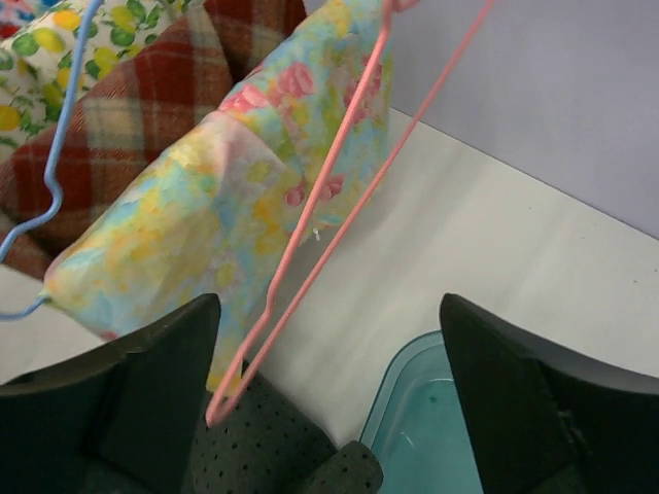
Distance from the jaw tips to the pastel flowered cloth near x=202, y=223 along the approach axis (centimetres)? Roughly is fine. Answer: 13 centimetres.
